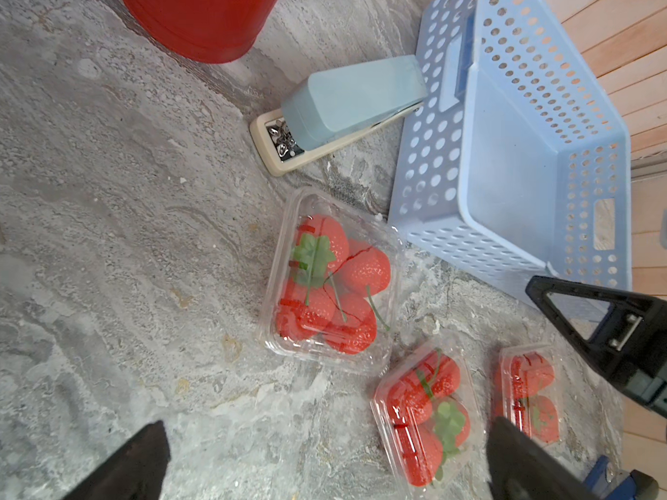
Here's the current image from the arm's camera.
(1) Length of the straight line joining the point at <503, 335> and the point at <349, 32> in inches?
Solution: 13.3 in.
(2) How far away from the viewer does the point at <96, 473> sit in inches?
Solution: 2.8 in.
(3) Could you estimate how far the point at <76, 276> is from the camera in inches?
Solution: 6.5 in.
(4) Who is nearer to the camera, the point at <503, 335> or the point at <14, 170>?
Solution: The point at <14, 170>.
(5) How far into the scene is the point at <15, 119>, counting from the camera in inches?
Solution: 6.1 in.
